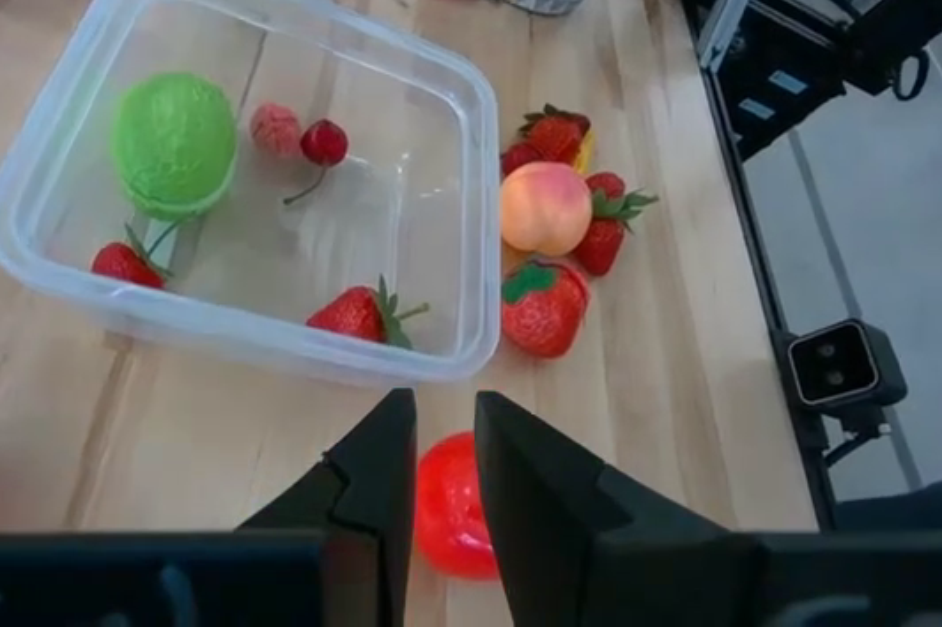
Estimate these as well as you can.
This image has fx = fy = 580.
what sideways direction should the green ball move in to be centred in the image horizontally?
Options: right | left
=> right
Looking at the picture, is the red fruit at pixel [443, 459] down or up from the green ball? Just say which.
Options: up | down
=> down
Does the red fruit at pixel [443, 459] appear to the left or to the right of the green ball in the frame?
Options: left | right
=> right
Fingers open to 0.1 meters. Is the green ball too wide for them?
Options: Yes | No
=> No
